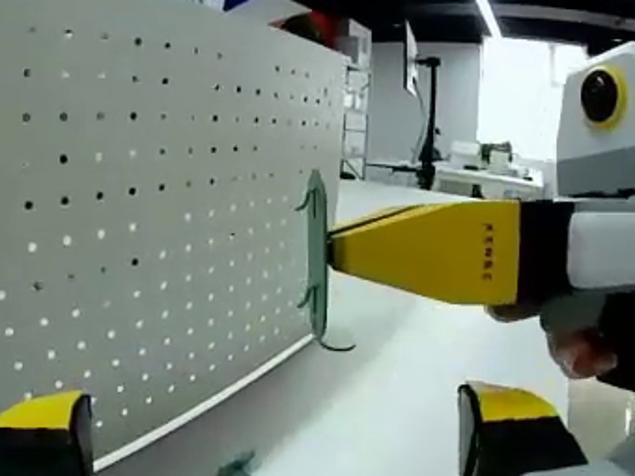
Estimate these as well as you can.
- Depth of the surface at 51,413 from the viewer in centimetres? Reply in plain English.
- From the lens, the surface at 51,413 is about 7.9 cm away.
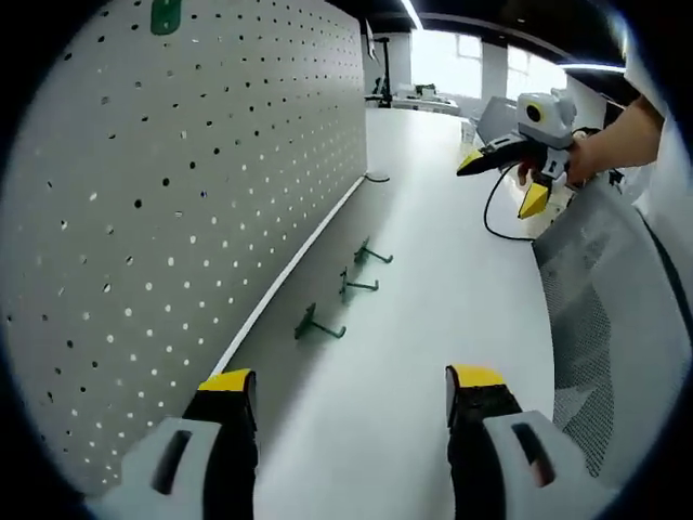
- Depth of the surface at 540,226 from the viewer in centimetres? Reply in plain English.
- From the lens, the surface at 540,226 is about 33.9 cm away.
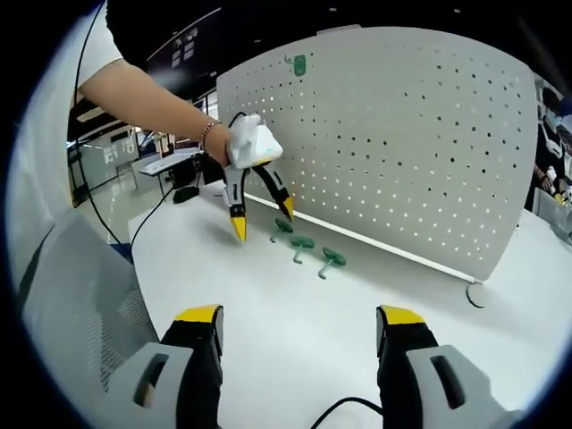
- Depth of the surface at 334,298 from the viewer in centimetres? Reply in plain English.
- From the lens, the surface at 334,298 is about 23.1 cm away.
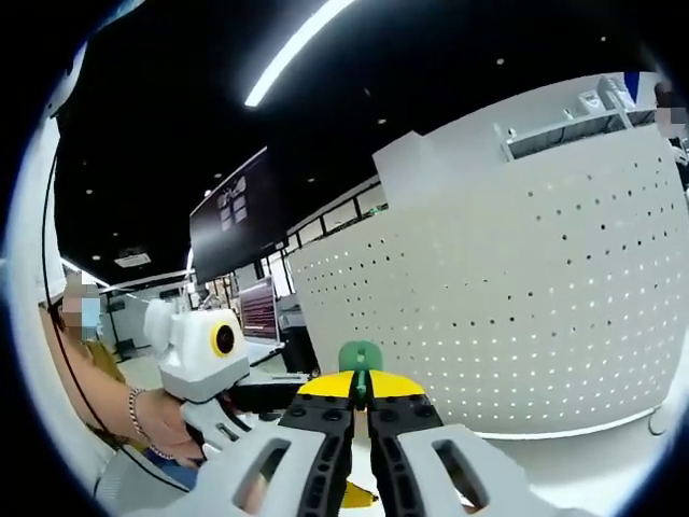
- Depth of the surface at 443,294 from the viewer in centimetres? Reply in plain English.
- From the lens, the surface at 443,294 is about 27.2 cm away.
